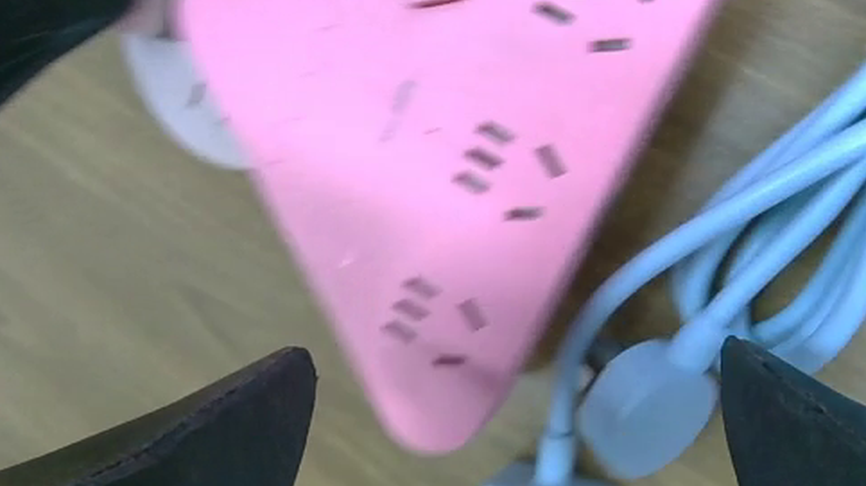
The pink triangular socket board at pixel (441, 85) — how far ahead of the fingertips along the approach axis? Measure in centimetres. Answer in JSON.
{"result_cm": 5.5}
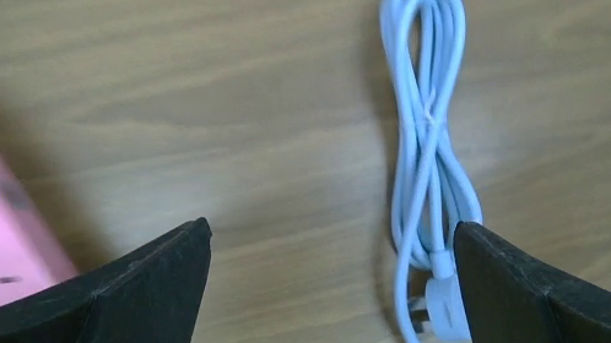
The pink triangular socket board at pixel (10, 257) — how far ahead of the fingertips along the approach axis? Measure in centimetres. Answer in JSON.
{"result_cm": 1.6}
